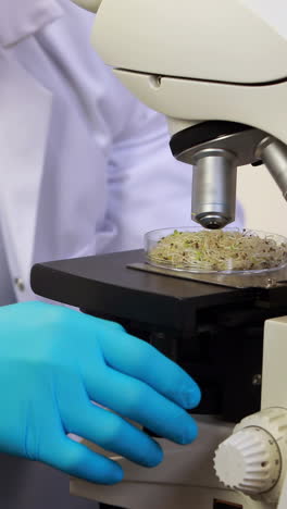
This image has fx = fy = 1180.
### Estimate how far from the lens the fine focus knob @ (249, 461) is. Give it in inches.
21.6

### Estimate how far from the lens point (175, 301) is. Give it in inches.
23.2

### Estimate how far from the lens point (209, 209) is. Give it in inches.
23.7

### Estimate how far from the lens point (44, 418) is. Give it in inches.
23.5

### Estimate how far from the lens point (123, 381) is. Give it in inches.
23.3

